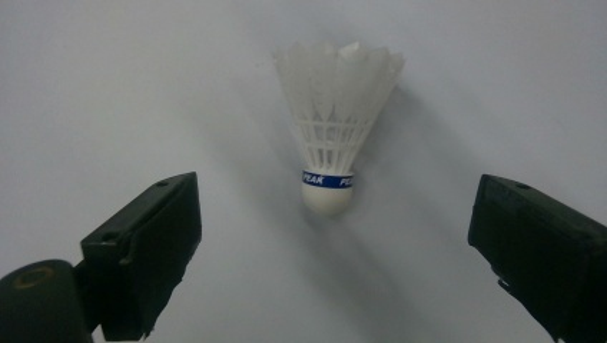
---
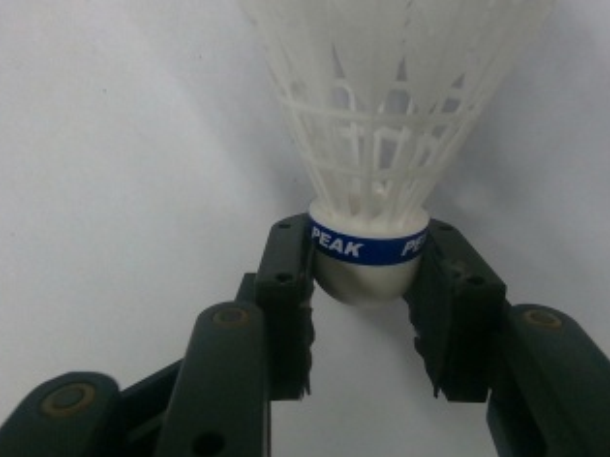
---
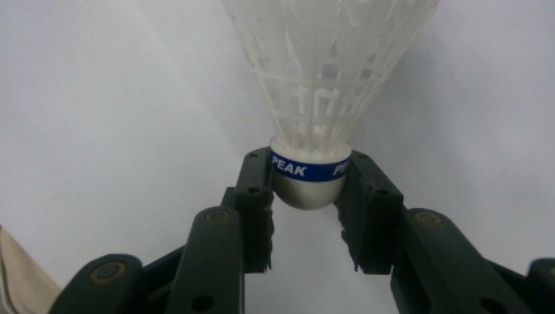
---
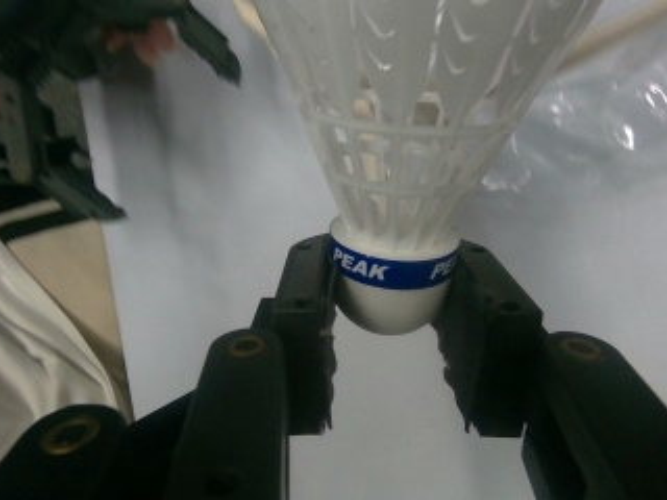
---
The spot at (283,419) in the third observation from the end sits 5in from the camera.
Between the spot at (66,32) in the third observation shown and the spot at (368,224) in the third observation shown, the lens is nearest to the spot at (368,224) in the third observation shown.
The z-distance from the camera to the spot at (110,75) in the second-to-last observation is 6in.
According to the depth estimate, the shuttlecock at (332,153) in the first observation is 6in from the camera.
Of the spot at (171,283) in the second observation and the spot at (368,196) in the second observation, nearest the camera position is the spot at (368,196) in the second observation.
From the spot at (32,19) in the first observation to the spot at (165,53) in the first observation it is 3in.
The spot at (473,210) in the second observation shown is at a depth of 5in.
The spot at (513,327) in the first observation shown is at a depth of 7in.
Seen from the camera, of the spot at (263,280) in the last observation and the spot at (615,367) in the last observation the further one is the spot at (263,280) in the last observation.
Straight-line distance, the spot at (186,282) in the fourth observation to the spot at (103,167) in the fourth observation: 4in.
